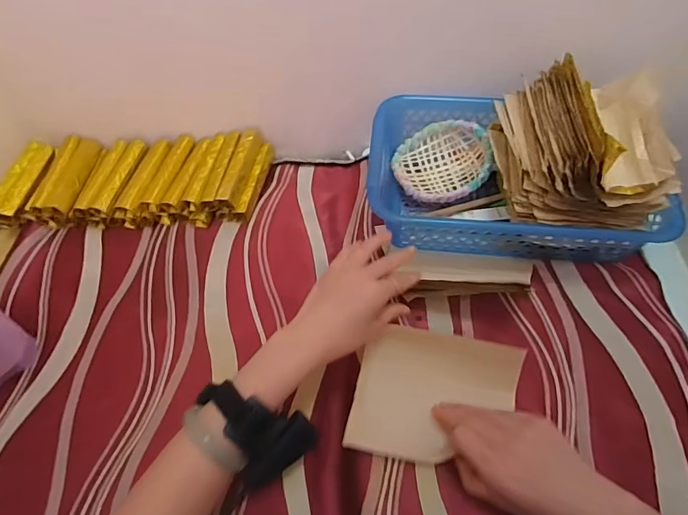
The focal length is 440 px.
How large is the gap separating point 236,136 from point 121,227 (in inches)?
7.98

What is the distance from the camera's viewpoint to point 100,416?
17.31 inches

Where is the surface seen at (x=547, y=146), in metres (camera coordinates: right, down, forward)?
(0.220, -0.120, 0.472)

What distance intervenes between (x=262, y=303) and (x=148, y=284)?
0.487 ft

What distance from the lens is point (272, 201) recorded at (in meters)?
0.61

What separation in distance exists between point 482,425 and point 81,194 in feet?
1.88

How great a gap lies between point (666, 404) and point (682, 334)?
0.280 feet

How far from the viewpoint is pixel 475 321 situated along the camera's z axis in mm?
477

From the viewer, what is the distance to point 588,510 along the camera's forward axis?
32.3cm

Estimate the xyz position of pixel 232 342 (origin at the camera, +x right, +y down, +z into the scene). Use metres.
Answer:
(-0.123, 0.093, 0.481)

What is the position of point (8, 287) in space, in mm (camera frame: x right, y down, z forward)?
(-408, 36, 530)

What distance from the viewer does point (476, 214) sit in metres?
0.56

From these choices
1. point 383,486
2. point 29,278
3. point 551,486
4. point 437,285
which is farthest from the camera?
point 29,278

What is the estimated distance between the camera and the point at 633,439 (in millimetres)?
398

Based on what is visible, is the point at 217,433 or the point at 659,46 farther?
the point at 659,46

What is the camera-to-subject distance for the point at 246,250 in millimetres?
562

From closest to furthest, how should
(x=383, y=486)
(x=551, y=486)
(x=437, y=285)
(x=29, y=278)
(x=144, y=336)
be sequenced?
1. (x=551, y=486)
2. (x=383, y=486)
3. (x=437, y=285)
4. (x=144, y=336)
5. (x=29, y=278)

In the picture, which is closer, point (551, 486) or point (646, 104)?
point (551, 486)

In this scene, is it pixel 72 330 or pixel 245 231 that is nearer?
pixel 72 330

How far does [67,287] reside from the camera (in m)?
0.54

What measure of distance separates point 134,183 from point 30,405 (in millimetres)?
294

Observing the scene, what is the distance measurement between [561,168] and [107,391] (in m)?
0.53

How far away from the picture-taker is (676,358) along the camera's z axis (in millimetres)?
442
